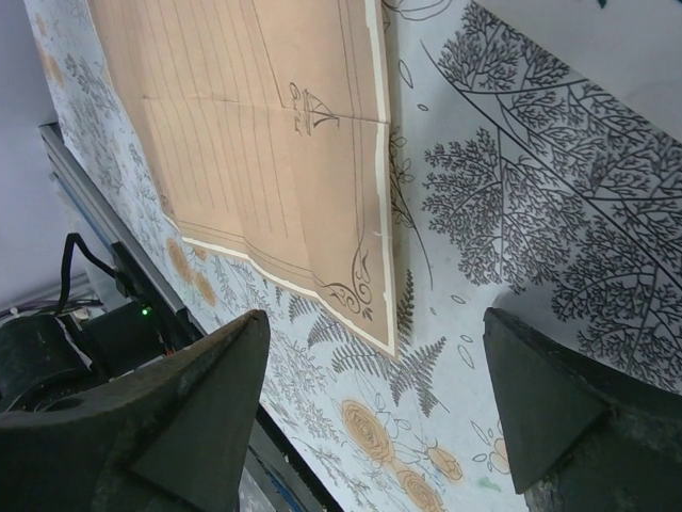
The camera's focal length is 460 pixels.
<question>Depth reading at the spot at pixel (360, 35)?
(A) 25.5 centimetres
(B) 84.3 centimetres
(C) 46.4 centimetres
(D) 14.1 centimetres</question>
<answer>(D) 14.1 centimetres</answer>
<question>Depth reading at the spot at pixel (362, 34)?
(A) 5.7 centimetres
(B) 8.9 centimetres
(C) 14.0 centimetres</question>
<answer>(C) 14.0 centimetres</answer>
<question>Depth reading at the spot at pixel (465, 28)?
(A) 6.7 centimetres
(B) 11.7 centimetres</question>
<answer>(B) 11.7 centimetres</answer>
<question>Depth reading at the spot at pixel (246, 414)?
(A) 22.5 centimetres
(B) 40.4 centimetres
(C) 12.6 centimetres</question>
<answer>(C) 12.6 centimetres</answer>
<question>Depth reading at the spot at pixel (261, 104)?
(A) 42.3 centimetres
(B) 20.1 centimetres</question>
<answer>(B) 20.1 centimetres</answer>
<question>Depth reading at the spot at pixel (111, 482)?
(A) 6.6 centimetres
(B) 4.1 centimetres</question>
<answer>(A) 6.6 centimetres</answer>
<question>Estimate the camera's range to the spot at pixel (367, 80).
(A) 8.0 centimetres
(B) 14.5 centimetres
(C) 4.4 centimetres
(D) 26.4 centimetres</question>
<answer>(B) 14.5 centimetres</answer>
